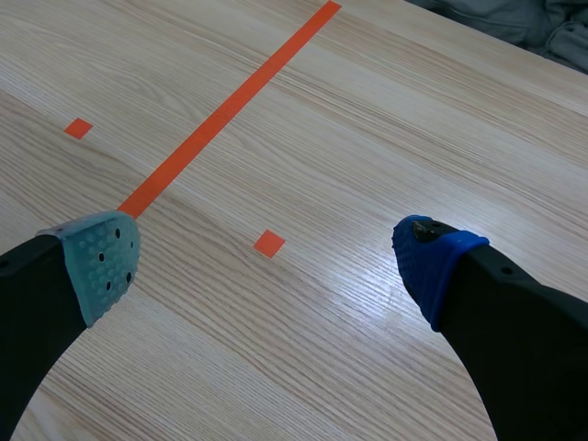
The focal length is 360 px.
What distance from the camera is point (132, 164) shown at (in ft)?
1.075

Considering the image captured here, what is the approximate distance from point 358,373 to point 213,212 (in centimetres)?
17.4

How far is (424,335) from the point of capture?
0.278 meters

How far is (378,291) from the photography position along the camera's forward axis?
29.1cm

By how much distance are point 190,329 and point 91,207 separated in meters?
0.139

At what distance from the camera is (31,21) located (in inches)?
16.00

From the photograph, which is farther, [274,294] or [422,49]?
[422,49]

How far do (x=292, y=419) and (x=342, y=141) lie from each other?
24.8cm

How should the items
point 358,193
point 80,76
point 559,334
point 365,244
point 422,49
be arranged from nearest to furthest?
point 559,334, point 365,244, point 358,193, point 80,76, point 422,49

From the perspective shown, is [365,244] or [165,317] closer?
[165,317]

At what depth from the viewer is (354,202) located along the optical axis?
328 millimetres

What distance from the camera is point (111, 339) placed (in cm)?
25.9

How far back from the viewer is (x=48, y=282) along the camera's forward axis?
0.082 meters

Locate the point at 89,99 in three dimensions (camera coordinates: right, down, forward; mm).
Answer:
(-212, -120, 359)

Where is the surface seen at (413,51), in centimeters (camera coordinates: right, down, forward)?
(13.9, -20.2, 43.2)

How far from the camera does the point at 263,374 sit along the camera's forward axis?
256 mm

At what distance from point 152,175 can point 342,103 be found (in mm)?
206

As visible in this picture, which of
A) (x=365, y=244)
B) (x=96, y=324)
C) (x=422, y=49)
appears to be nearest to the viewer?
(x=96, y=324)

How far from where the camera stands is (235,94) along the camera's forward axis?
1.241 ft

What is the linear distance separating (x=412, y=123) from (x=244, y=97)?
17.8 centimetres

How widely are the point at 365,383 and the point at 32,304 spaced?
232mm

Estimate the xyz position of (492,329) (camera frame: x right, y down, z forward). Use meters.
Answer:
(0.042, 0.024, 0.078)

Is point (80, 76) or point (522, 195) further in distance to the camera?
point (80, 76)
